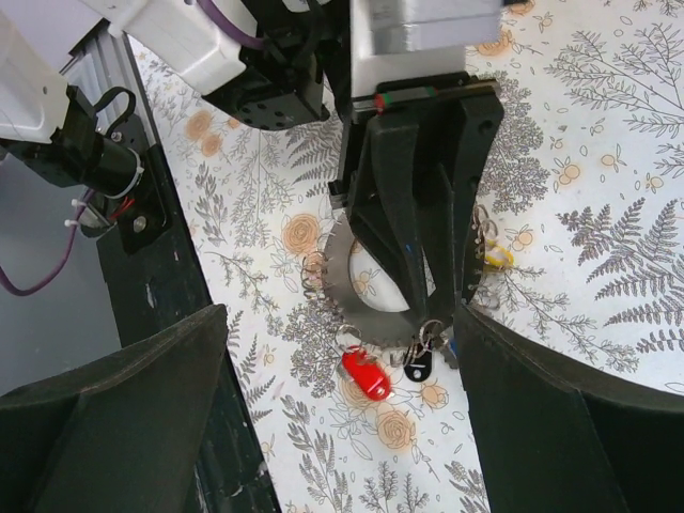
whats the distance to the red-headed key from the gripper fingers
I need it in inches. Something like 7.6 inches.
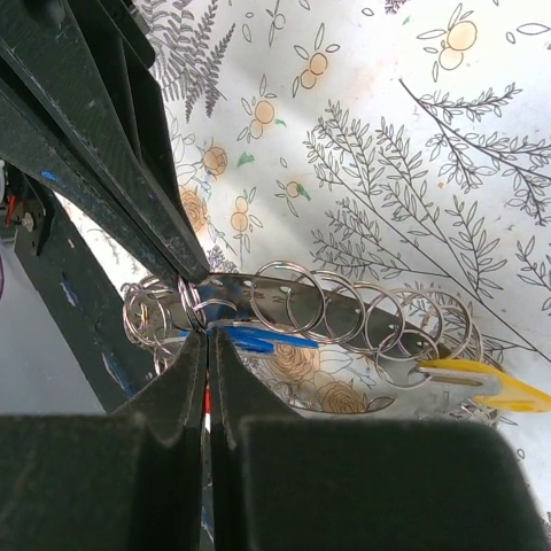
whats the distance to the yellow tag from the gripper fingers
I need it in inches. Something like 4.5 inches.
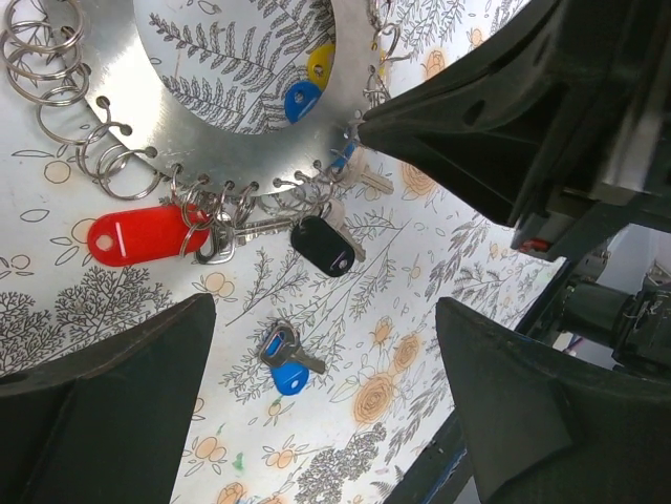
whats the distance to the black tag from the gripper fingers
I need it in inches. Something like 3.2 inches.
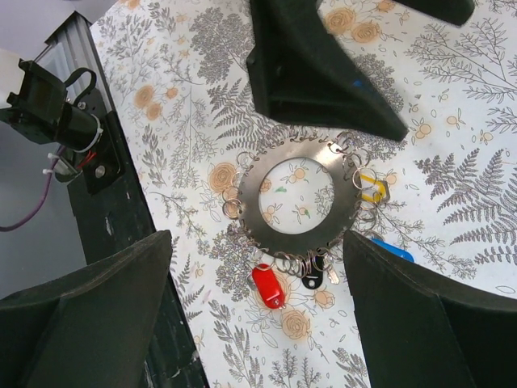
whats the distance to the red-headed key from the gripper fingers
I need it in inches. Something like 7.5 inches.
